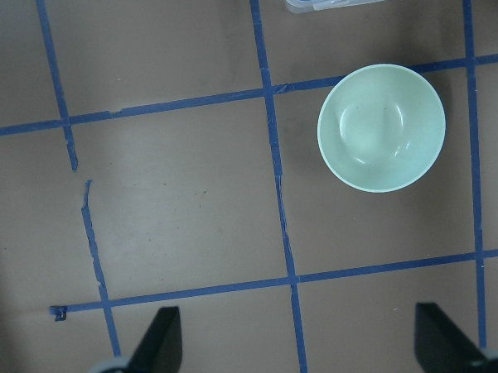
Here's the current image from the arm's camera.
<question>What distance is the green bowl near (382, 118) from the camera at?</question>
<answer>45.6cm.</answer>
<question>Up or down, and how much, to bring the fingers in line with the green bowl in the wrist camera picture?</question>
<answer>9.1cm up.</answer>
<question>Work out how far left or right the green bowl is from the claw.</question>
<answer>12.4cm right.</answer>
